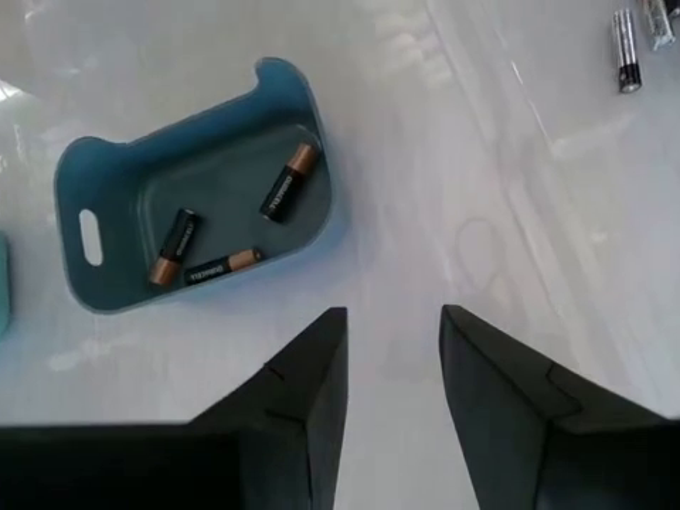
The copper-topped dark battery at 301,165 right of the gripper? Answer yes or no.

No.

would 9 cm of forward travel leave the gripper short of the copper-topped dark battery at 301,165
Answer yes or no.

Yes.

